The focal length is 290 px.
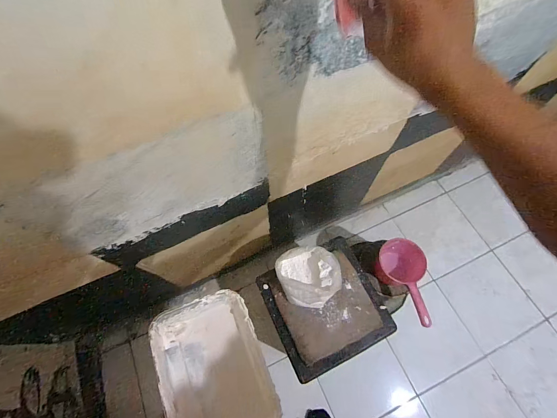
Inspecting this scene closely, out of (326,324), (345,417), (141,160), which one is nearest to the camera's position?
(141,160)

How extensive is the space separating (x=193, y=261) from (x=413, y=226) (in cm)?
97.2

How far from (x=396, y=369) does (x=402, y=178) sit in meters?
0.774

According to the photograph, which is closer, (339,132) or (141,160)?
(141,160)

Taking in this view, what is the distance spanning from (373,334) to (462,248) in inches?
27.34

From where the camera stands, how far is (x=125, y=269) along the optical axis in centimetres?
72.4

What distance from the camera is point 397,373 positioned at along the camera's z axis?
1.105 meters

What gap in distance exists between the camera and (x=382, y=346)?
113.4 centimetres

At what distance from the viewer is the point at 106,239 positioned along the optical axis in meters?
0.570

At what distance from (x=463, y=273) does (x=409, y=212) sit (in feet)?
1.064

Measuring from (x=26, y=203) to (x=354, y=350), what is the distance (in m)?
0.783

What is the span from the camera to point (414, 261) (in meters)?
0.896

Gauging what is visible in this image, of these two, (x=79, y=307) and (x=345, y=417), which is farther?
(x=345, y=417)

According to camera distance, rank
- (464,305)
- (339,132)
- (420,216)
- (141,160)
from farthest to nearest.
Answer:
(420,216) > (464,305) > (339,132) > (141,160)

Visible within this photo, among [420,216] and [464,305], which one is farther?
[420,216]

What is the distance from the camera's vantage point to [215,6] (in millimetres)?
284

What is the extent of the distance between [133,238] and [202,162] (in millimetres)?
250

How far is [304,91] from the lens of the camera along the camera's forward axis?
46.0 centimetres

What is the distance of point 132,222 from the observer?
56.4 centimetres

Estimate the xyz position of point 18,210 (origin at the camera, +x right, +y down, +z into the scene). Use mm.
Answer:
(-359, 1, 402)

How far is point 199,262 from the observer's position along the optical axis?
93.9 cm

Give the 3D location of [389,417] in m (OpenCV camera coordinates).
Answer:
(0.383, 0.717, 1.056)

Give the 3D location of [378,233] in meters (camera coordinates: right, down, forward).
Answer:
(0.438, 0.105, 1.298)
